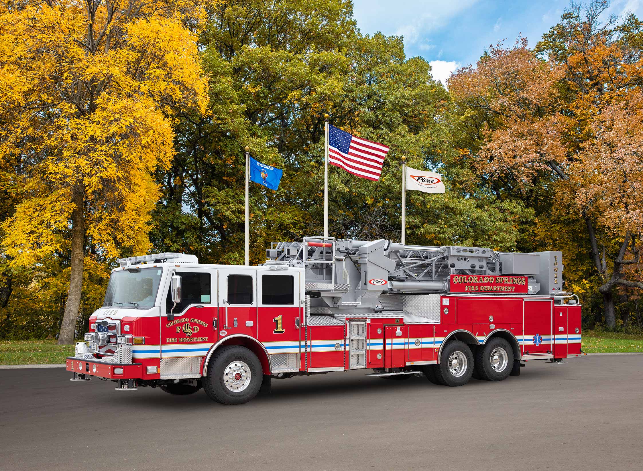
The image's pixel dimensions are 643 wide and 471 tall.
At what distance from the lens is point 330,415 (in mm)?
10219

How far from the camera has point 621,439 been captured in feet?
27.6

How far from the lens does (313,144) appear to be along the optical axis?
30953mm

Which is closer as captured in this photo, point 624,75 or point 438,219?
point 438,219

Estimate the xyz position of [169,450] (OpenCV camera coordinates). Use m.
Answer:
(-1.89, 2.67, 7.66)

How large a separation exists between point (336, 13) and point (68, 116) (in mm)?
18194

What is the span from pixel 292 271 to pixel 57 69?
49.1 feet

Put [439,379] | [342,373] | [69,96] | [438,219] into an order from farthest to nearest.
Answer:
[438,219]
[69,96]
[342,373]
[439,379]

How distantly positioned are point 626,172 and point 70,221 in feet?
86.8

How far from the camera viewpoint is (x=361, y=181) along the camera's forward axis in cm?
2877

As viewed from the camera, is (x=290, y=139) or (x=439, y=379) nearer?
(x=439, y=379)

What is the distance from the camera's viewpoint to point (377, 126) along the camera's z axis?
31125mm

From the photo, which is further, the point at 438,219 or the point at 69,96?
the point at 438,219

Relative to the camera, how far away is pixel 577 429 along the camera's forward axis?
9086 mm

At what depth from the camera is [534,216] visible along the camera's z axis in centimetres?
3838

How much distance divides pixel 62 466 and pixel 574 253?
3708 cm

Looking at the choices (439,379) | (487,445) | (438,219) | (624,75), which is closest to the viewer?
(487,445)

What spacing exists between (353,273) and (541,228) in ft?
89.6

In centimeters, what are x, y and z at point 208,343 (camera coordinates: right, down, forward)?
(-196, 188, 1075)

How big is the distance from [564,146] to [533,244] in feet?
21.5

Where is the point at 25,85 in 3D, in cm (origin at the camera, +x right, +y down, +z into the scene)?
(-1021, -517, 2130)

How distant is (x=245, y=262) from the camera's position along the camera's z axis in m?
15.5

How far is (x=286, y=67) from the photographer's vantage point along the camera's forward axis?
30.6 metres
